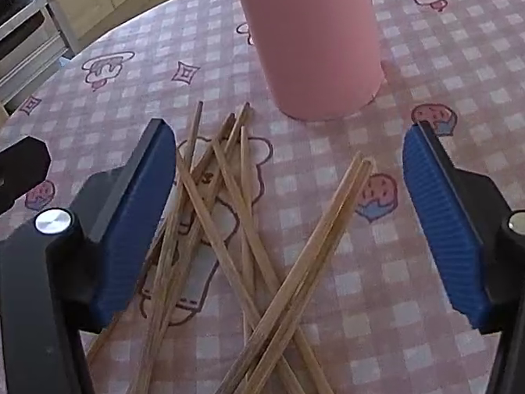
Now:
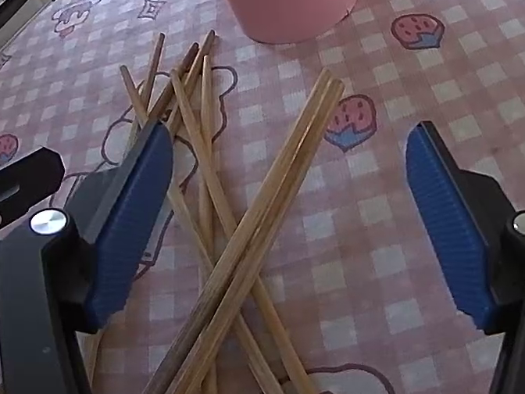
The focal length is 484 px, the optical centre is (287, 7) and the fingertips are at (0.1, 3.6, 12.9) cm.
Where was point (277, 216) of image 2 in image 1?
[317, 274]
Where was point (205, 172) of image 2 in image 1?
[247, 231]
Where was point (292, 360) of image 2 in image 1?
[326, 391]
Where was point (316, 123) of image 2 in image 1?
[350, 198]
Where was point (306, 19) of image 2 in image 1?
[337, 102]
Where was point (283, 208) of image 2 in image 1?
[321, 268]
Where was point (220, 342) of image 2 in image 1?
[267, 378]
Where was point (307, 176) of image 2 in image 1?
[340, 242]
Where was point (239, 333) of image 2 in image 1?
[281, 370]
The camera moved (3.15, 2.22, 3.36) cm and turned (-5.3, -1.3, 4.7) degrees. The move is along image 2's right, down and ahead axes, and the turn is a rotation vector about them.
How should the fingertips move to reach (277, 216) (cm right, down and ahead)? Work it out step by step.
In image 1: (317, 274)
Lens distortion: too large to triangulate
Depth by eye ≈ 17.7 cm
Right of the camera ≈ -0.4 cm
Down from the camera ≈ 8.2 cm
Offset = (right, down, depth) − fingertips = (-0.4, 8.2, 17.7) − (0.1, 3.6, 12.9) = (-0.5, 4.6, 4.8) cm
Between the fingers? no
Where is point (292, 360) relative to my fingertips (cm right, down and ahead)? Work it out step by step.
In image 1: (326, 391)
Lens distortion: too large to triangulate
Depth by eye ≈ 13.5 cm
Right of the camera ≈ 0.2 cm
Down from the camera ≈ 12.3 cm
Offset = (right, down, depth) − fingertips = (0.2, 12.3, 13.5) − (0.1, 3.6, 12.9) = (0.1, 8.7, 0.6) cm
Between the fingers? no
